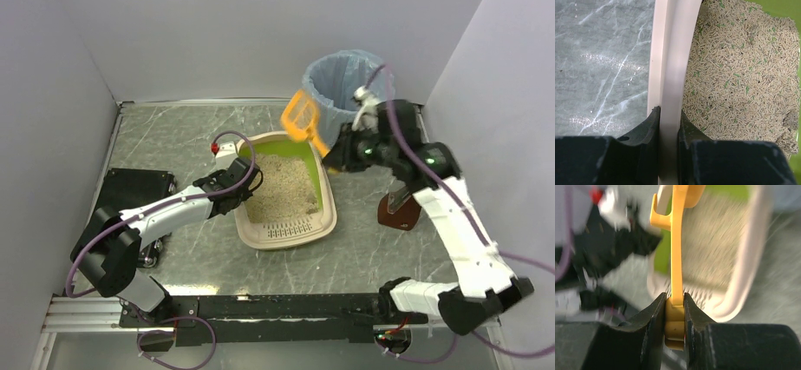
Compute the depth of the litter box at [670, 57] in camera coordinates. Use m.
Answer:
0.084 m.
Along the viewing direction, how far away is the point at [594, 107], in m?
Answer:
0.220 m.
Calculate the distance from the litter box at [670, 57] to the grey marbled worktop at [601, 57]. Use m.
Answer:
0.175 m.
